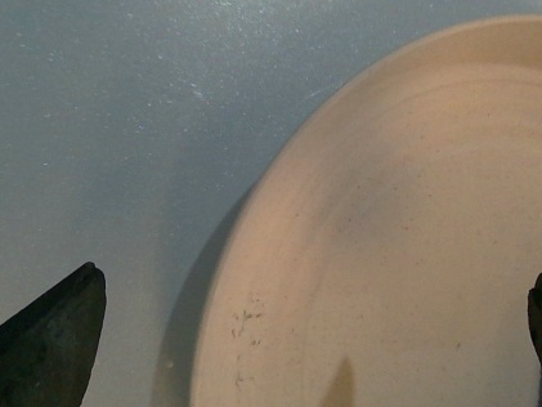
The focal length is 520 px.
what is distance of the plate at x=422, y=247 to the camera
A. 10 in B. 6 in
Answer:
B
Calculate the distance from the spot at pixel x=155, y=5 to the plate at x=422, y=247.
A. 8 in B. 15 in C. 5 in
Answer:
C
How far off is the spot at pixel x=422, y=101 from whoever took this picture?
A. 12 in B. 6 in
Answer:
B
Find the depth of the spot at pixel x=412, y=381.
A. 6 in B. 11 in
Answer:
A
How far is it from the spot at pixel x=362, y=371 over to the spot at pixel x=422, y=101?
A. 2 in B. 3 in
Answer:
B
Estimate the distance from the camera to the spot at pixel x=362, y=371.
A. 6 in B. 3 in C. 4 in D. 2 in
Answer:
A
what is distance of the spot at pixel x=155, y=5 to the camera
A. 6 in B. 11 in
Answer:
A
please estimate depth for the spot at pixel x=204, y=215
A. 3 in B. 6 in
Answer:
B
